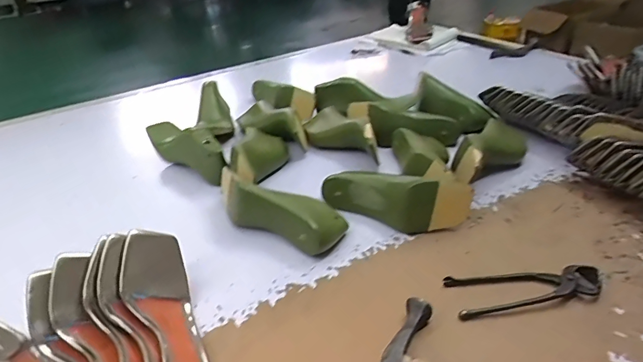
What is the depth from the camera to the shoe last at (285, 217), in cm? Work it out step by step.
Opposite edges: (221, 184), (345, 234)
True span across the view ≈ 18.9 cm
Span in the image = √((345 - 221)² + (234 - 184)²) = 134 px
Focal length ≈ 410 px
Distance = focal length · true span / span in the image = 410 · 18.9 / 134 = 57.8 cm
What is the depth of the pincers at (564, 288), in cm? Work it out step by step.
Opposite edges: (444, 286), (600, 272)
True span across the view ≈ 18.0 cm
Span in the image = √((600 - 444)² + (286 - 272)²) = 157 px
Distance = focal length · true span / span in the image = 410 · 18.0 / 157 = 47.0 cm
